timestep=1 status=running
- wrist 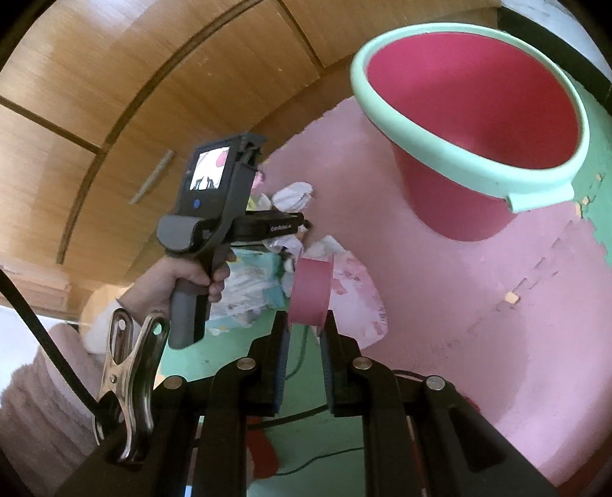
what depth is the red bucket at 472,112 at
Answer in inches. 10.3 inches.
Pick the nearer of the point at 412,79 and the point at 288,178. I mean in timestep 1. The point at 412,79.
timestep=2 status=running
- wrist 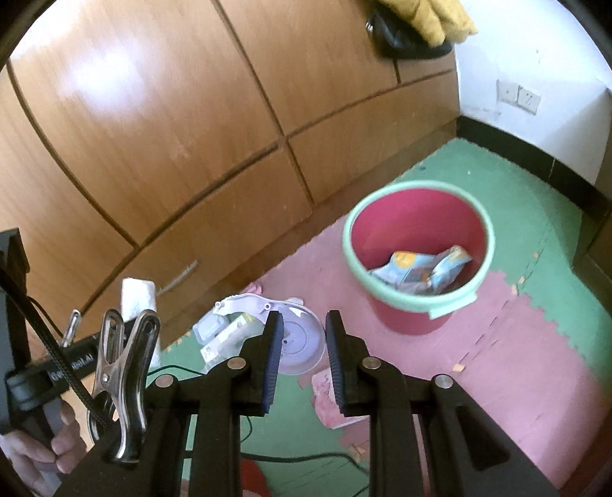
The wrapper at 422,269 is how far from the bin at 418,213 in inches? 4.5 inches.
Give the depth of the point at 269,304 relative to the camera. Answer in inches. 5.2 inches.
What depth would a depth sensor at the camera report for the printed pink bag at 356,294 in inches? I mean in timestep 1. 12.1 inches.
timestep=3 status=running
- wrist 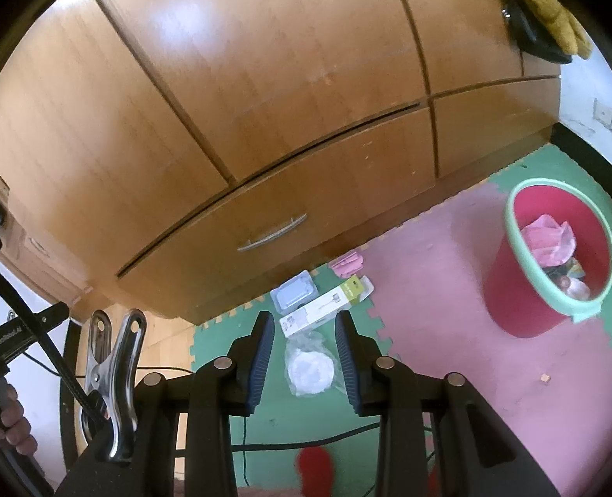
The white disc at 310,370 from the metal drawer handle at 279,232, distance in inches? 11.8 inches.
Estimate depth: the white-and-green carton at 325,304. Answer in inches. 21.2 inches.
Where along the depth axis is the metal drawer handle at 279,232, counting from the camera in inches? 18.3 inches.
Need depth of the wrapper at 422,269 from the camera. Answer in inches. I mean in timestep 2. 18.0 inches.
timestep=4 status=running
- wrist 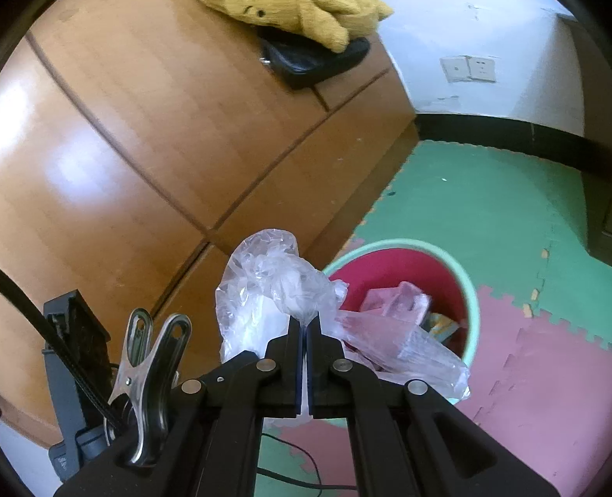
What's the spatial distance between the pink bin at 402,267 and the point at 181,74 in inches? 20.0 inches.
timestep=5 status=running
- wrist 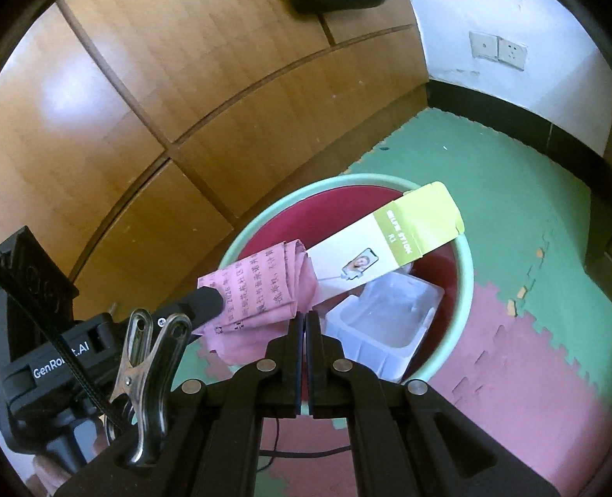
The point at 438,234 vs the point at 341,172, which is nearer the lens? The point at 438,234.
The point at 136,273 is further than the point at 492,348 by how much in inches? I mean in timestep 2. 3.2 inches.
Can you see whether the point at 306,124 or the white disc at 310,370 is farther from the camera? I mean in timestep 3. The white disc at 310,370.
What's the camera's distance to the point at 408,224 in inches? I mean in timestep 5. 7.1 inches.
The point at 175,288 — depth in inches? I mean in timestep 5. 20.1 inches.
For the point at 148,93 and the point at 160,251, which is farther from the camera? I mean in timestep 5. The point at 160,251.
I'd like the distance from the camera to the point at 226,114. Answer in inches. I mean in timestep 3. 11.7 inches.
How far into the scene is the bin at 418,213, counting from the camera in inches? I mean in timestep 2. 17.6 inches.
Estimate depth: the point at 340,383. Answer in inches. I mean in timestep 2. 2.9 inches.
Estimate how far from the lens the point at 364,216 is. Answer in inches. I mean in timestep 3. 20.5 inches.
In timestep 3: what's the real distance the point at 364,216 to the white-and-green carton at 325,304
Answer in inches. 8.6 inches.
